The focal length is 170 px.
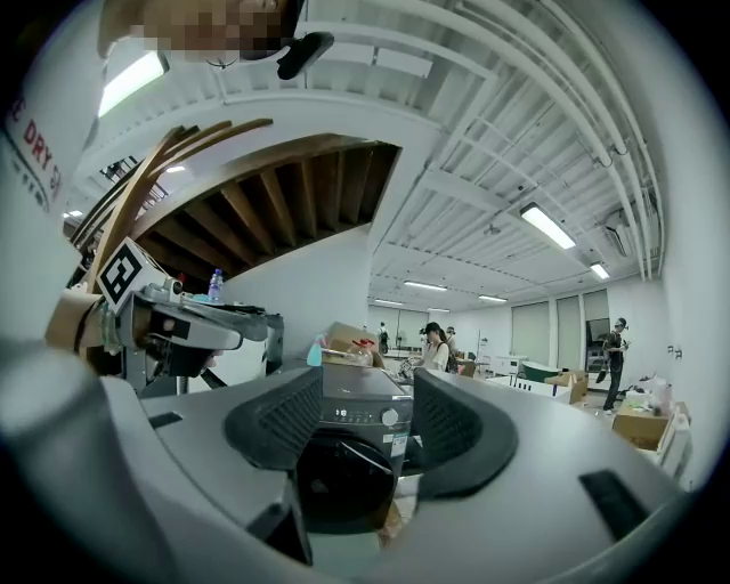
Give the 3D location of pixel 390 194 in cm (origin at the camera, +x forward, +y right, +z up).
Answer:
(156.1, 24.9, 90.7)

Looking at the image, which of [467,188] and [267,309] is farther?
[267,309]

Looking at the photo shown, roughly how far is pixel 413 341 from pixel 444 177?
505.1 centimetres

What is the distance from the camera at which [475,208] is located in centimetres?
179.1

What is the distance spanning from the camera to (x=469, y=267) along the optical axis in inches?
132.25

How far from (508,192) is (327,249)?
2.209m

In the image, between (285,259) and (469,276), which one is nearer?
(285,259)

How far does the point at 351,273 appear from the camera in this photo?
228.3cm

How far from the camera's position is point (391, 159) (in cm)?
132.2

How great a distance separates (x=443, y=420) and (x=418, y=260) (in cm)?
353.7

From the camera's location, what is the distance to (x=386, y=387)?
0.737m

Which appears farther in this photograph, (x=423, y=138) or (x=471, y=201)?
(x=471, y=201)

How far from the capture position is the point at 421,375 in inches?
3.50

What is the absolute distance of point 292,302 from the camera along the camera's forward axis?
77.33 inches

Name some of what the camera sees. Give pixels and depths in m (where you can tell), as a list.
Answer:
- dial (390, 418): 0.554 m
- dark washing machine (342, 479)

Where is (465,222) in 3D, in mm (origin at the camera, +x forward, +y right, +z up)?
(2112, 1389, 889)

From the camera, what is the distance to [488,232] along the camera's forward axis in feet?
5.326

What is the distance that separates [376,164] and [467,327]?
17.450 feet
